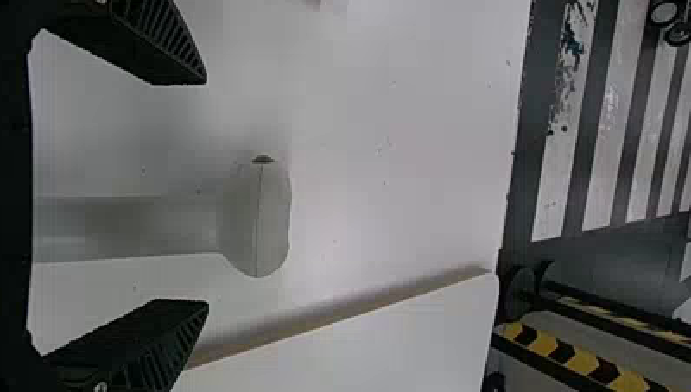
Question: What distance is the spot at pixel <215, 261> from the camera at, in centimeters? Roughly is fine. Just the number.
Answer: 26

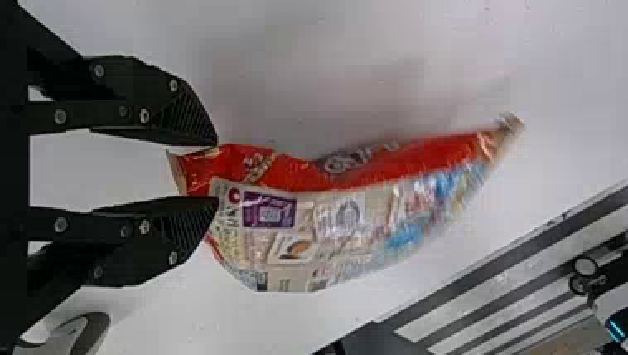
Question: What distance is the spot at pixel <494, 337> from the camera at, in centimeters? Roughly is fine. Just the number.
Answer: 408

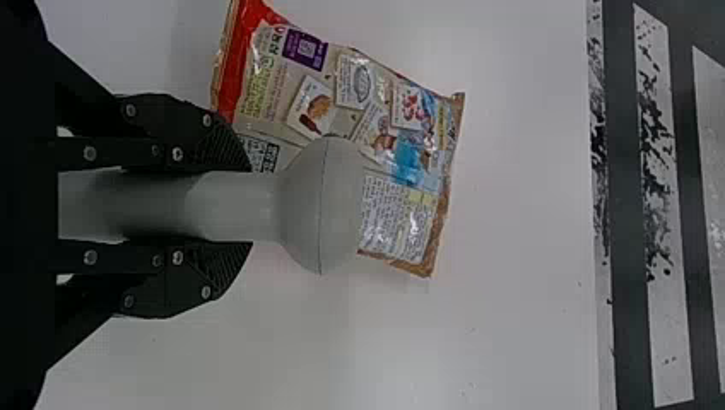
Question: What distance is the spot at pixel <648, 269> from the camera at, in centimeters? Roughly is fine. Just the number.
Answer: 195

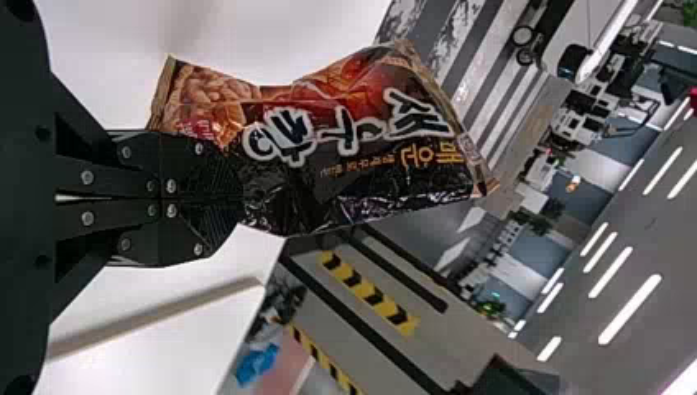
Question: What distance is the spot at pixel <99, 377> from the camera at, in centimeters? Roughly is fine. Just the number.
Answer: 38

